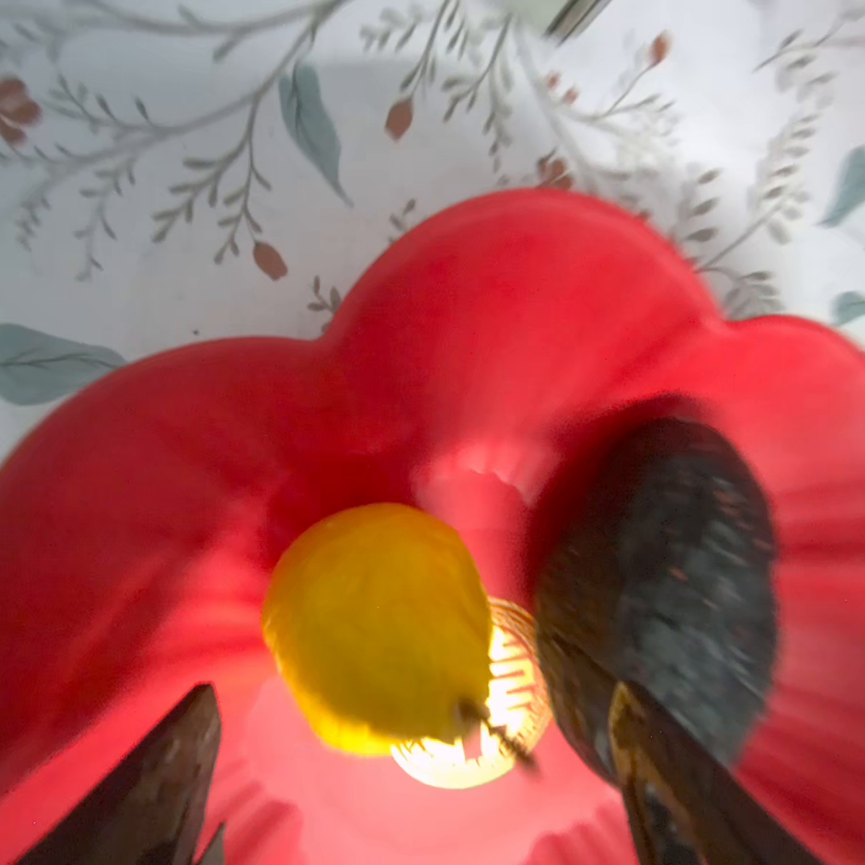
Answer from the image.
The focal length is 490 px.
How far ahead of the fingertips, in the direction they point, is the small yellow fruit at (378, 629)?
About 0.4 inches.
